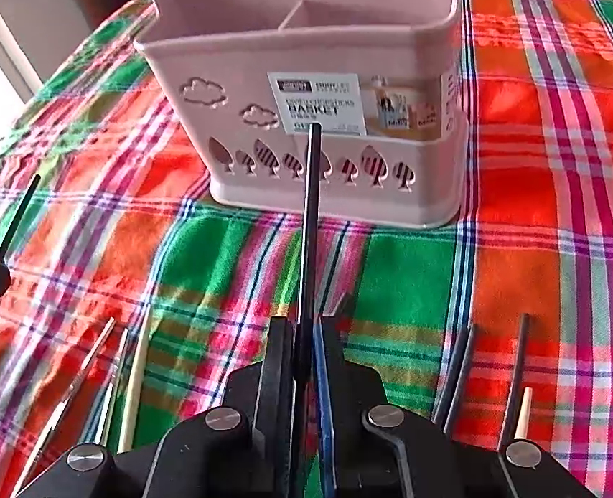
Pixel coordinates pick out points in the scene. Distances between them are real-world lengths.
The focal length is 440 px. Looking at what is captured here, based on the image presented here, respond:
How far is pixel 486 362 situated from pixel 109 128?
332 millimetres

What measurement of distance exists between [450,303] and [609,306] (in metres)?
0.078

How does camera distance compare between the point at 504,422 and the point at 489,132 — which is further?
the point at 489,132

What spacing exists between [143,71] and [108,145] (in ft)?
0.379

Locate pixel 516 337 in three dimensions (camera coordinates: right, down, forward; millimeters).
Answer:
(91, 39, 174)

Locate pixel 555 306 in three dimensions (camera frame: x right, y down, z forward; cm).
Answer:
(11.2, 2.7, 17.6)

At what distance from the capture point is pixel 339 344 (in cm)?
10.8

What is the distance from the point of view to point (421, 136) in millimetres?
177

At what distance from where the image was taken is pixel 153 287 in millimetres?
235

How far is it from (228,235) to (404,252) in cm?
9.6

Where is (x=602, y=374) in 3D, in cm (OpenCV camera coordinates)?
(12.7, 5.6, 15.3)

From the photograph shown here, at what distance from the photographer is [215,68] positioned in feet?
0.586

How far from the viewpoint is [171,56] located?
7.06 inches

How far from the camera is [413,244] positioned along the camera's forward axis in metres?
0.213

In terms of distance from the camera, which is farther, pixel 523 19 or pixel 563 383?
pixel 523 19

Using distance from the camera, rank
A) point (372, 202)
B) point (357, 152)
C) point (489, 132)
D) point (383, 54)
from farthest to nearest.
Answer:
point (489, 132)
point (372, 202)
point (357, 152)
point (383, 54)

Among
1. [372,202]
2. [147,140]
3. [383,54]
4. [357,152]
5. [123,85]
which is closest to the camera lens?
[383,54]

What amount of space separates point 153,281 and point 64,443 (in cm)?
10.5

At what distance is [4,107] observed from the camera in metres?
1.202

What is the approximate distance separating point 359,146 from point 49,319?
208 mm

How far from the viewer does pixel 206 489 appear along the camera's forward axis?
66 mm

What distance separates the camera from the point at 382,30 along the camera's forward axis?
0.138 m

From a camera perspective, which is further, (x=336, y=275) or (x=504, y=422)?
(x=336, y=275)
